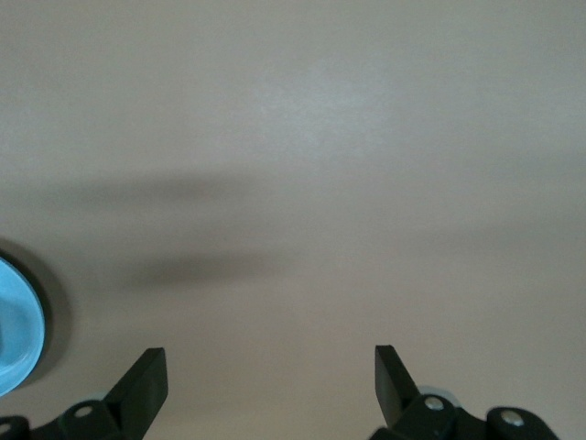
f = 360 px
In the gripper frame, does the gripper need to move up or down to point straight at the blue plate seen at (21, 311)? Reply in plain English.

Move down.

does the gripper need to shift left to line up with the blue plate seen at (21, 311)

Yes.

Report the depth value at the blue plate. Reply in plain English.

Approximately 0.406 metres.

